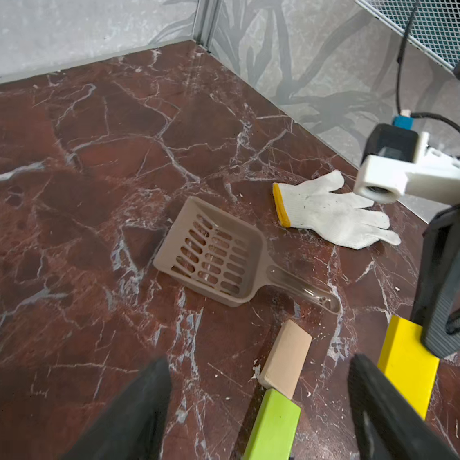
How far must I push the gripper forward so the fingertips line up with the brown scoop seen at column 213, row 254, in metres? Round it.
0.18 metres.
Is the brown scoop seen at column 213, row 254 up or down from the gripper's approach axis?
Down.
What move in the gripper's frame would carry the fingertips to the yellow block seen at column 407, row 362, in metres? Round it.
0.09 metres right / 0.07 metres down / 0.05 metres forward.
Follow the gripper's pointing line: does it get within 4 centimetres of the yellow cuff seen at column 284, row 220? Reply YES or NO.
NO.
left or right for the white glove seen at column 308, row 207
Right.
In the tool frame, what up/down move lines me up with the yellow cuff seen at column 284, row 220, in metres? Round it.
0.08 metres down.
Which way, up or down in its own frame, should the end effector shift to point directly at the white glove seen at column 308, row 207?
Down.
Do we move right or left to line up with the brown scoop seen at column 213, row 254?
Left.
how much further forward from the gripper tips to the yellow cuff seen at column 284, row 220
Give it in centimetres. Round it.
25 centimetres.
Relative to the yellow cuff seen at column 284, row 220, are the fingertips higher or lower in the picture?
Lower.
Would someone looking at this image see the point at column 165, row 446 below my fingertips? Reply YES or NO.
YES.
